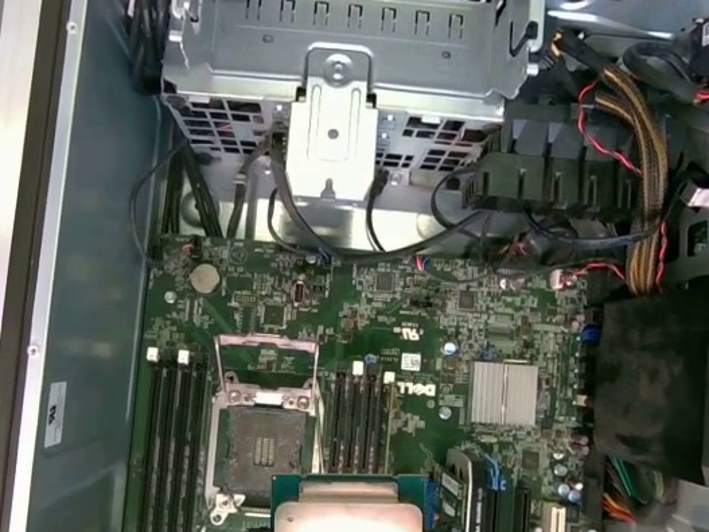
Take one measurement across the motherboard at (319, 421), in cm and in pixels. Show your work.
True span ≈ 30.1 cm
Edge pixels: (135, 414), (573, 432)
Apparent span = √((573 − 135)² + (432 − 414)²) = 438 px
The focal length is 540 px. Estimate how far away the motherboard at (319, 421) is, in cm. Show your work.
Depth = focal length × true span / apparent span = 540 × 30.1 / 438 = 37.1 cm
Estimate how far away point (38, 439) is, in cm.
22.5
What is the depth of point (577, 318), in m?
0.36
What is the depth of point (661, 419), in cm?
28.0
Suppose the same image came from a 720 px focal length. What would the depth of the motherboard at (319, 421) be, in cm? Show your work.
Depth = focal length × true span / apparent span = 720 × 30.1 / 438 = 49.5 cm
